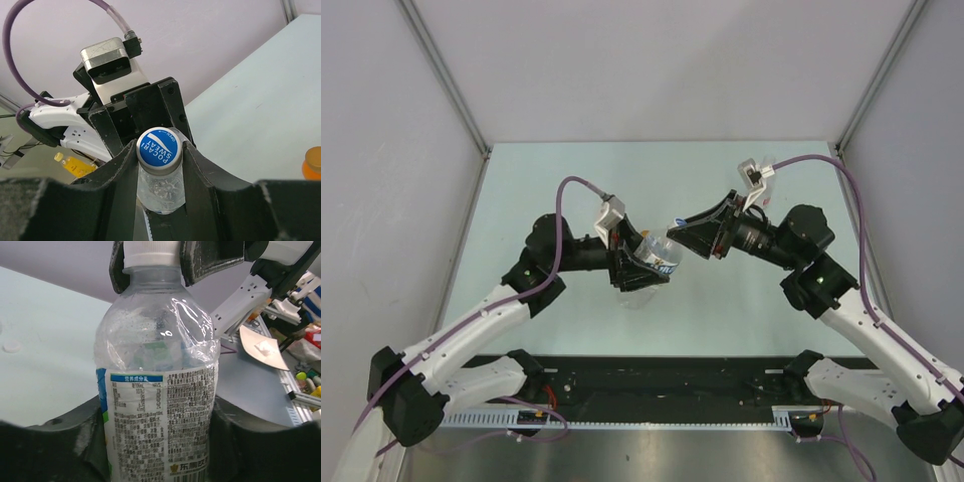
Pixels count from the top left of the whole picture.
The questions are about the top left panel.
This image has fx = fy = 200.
[request] Looking at the image, is the orange bottle at (313,163) situated on the gripper's left or right?
[reply] right
[request] side-to-side offset of the white cap at (159,148) from fingertips
Use cm. Number only. Positive means right.
[reply] -0.1
[request] Is the gripper going to be short of the orange bottle at (313,163) even after moving 16 cm in the direction it points?
[reply] no
